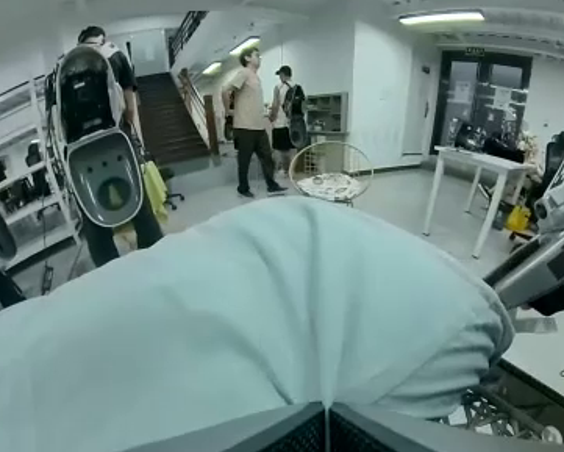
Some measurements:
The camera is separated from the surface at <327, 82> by 3.71 meters.
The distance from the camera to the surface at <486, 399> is 0.15 meters.
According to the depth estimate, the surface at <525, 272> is 0.13 meters from the camera.
